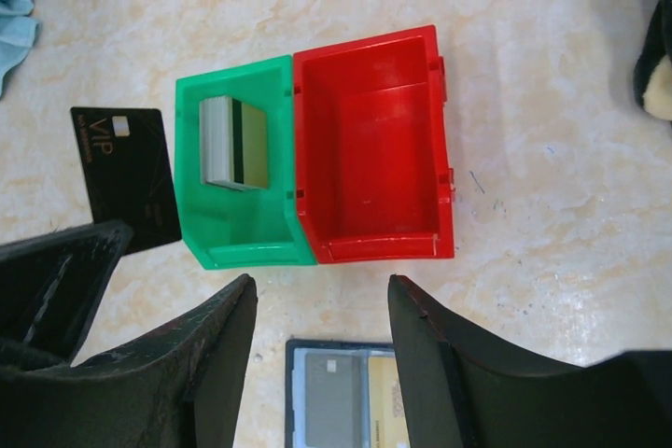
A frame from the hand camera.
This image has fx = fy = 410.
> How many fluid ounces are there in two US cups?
16 fluid ounces
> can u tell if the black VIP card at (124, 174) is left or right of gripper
left
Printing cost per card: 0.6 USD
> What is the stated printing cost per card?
0.6 USD
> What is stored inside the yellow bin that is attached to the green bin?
The attached bin is red, and it is empty.
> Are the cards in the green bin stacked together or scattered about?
The cards in the green bin are stacked together.
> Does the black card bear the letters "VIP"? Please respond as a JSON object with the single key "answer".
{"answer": "yes"}
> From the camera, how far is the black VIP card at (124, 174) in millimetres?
224 mm
